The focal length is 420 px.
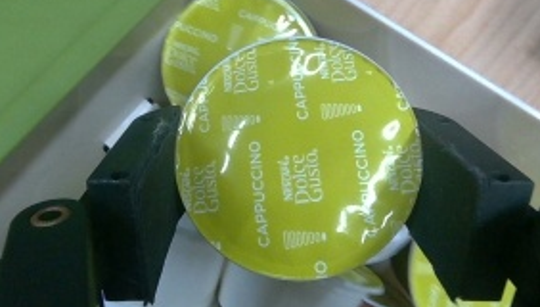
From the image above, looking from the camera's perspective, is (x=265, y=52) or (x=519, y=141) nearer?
(x=265, y=52)

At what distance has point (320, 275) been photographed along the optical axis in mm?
76

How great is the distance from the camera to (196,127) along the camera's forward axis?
8.1 cm

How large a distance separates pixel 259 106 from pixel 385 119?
0.94 inches

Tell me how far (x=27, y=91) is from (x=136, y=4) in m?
0.04

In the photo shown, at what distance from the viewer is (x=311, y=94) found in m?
0.08

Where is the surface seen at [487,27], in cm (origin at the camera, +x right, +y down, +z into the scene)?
(13.0, -7.5, 25.0)

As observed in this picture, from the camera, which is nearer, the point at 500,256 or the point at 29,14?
the point at 500,256

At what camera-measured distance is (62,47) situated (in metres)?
0.10

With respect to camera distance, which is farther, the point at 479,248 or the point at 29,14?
the point at 29,14

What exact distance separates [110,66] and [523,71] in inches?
8.98

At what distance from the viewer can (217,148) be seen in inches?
3.10

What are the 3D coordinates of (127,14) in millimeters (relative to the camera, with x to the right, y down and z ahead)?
(-37, -36, 104)

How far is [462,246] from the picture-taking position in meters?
0.07

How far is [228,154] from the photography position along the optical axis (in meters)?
0.08

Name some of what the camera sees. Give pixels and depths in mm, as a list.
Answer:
- capsule (297, 156): 77 mm
- tray (506, 116): 117 mm

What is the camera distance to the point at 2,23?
0.11 m

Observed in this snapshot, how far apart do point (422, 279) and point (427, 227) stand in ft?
0.19
